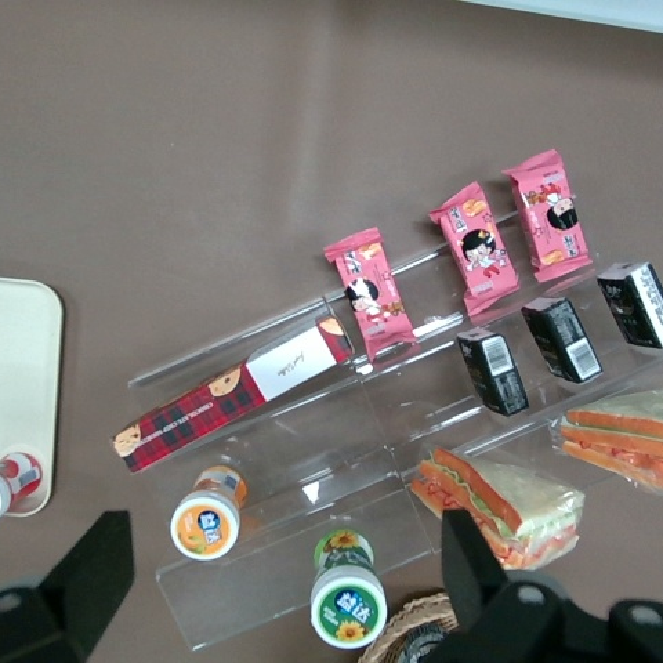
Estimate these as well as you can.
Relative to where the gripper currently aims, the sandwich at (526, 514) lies 146 mm to the right and 96 mm down.
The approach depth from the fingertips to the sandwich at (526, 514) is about 195 mm.
